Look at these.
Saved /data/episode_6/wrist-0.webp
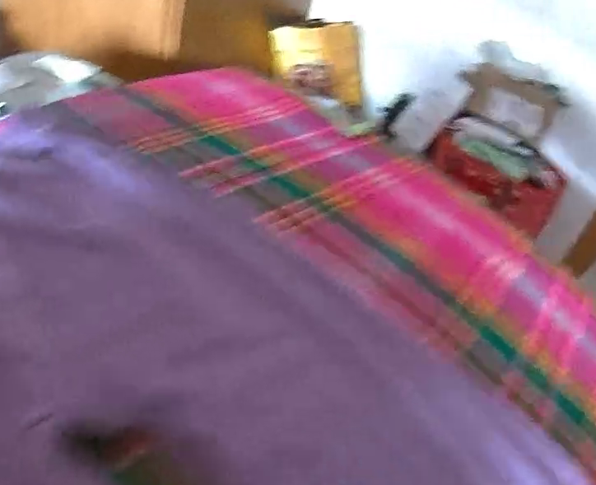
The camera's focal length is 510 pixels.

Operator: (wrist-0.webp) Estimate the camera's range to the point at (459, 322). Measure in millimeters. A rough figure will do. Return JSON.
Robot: {"value_mm": 359}
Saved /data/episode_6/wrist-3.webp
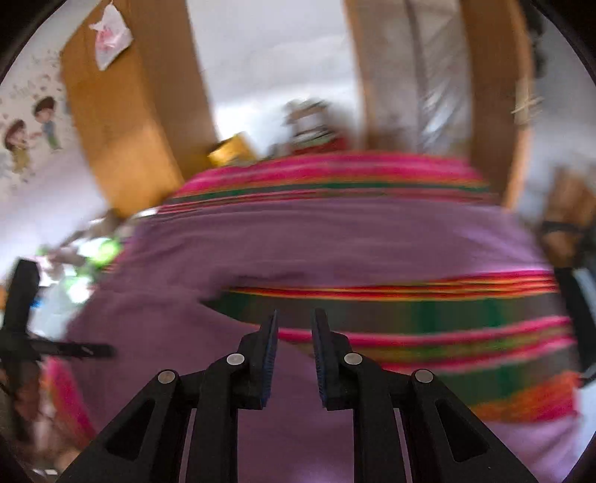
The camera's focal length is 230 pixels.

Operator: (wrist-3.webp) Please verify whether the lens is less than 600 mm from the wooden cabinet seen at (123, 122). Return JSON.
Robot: {"value": false}
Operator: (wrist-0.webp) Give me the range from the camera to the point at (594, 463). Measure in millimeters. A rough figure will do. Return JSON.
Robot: {"value_mm": 300}
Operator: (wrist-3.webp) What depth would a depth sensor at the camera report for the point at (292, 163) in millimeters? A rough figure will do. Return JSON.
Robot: {"value_mm": 544}
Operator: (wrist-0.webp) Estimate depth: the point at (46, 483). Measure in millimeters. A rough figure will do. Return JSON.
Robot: {"value_mm": 174}
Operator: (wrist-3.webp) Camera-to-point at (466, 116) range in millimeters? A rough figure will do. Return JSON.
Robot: {"value_mm": 1100}
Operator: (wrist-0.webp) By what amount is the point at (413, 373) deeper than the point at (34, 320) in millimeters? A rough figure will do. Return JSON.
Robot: {"value_mm": 51}
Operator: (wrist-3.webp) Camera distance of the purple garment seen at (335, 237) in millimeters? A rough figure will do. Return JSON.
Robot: {"value_mm": 287}
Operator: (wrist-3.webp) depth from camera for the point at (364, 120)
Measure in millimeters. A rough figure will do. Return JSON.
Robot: {"value_mm": 1162}
